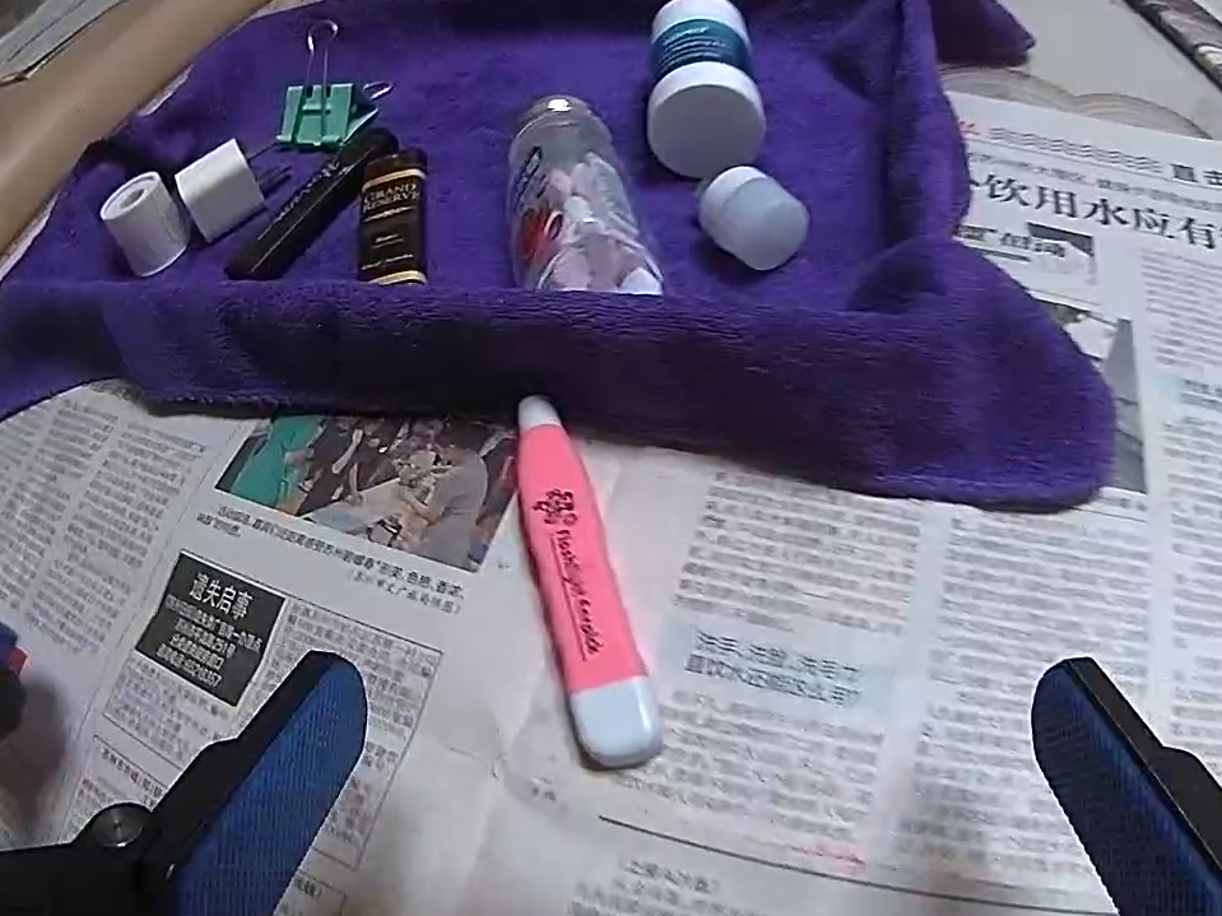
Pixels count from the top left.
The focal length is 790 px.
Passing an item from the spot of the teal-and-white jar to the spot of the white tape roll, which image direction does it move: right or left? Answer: left
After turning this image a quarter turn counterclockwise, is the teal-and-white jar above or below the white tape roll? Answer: above
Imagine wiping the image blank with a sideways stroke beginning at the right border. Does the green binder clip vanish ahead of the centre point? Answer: no
